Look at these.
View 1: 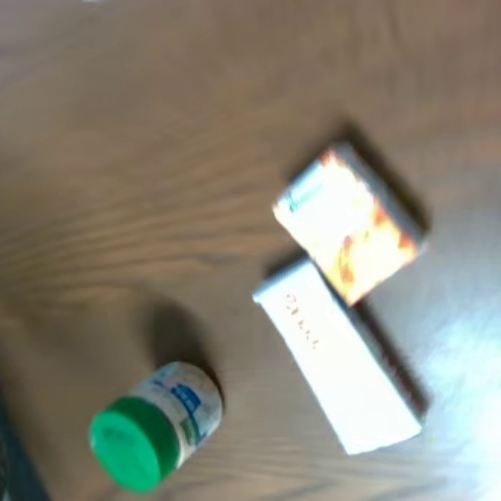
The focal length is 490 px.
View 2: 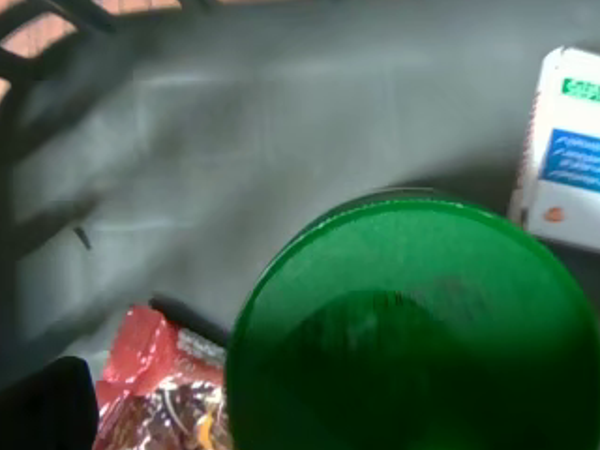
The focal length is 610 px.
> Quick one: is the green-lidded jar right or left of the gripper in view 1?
left
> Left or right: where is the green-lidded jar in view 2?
right
